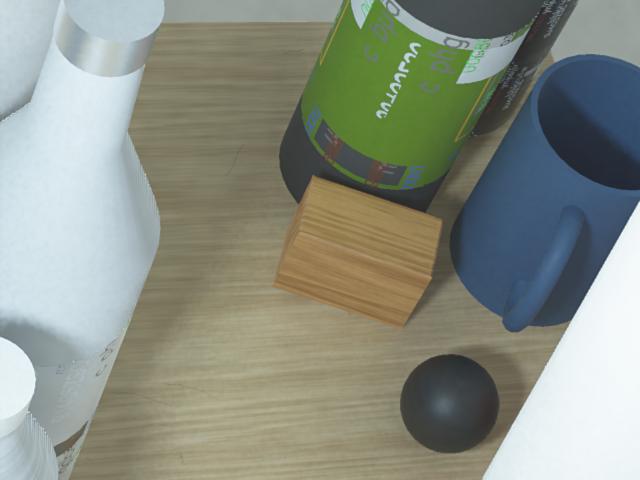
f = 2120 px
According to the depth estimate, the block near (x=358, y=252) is 913 mm from the camera.
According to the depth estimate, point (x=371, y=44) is 879 mm from the camera.
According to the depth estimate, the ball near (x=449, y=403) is 891 mm from the camera.
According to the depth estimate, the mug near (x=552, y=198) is 901 mm from the camera.
